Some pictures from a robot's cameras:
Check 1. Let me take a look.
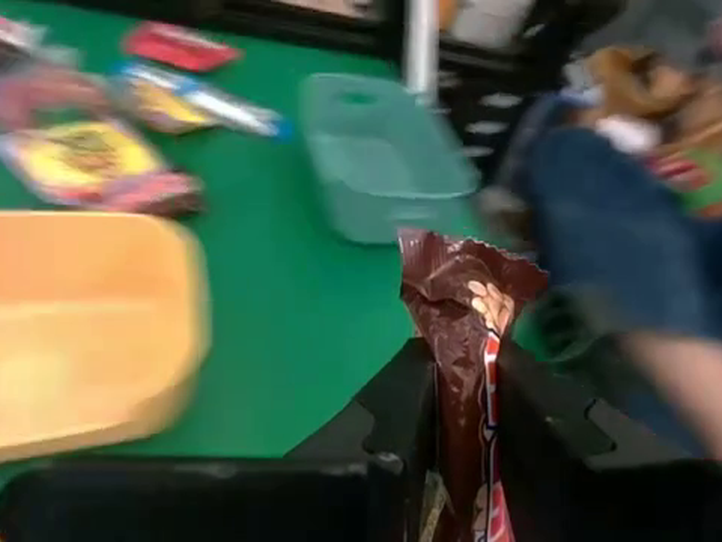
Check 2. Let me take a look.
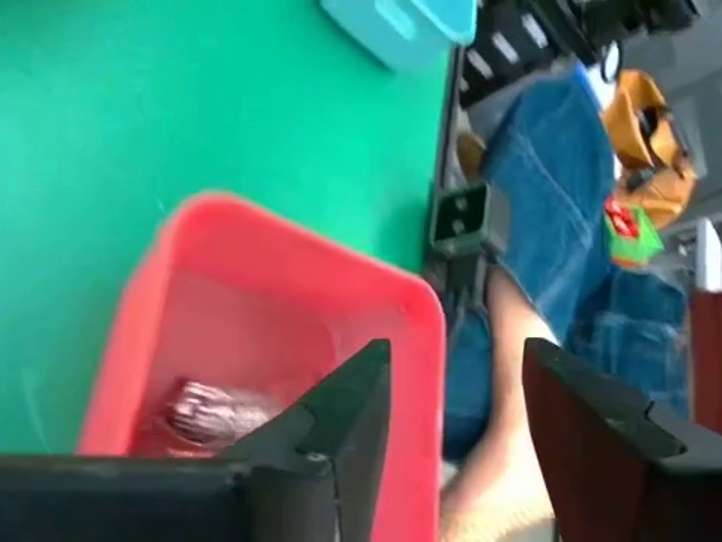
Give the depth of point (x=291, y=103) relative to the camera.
Roughly 11.1 in from the viewpoint.
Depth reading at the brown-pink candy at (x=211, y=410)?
That's 8.1 in.
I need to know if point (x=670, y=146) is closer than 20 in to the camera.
No
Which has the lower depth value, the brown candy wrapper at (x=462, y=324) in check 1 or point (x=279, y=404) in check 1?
The brown candy wrapper at (x=462, y=324) in check 1, by the look of it.
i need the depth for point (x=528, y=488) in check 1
I'd say 2.8 in.
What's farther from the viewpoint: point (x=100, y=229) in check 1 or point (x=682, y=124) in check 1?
Point (x=682, y=124) in check 1, I'd say.
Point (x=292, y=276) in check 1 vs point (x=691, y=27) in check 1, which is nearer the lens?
It's point (x=292, y=276) in check 1.
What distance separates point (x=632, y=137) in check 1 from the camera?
Close to 41.7 in.
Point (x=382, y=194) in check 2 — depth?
Maybe 12.5 in.
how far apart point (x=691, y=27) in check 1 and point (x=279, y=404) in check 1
About 107.0 in apart.
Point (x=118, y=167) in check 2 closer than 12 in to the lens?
Yes
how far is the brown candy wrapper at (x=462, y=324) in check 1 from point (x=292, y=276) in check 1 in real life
They're about 9.8 in apart.
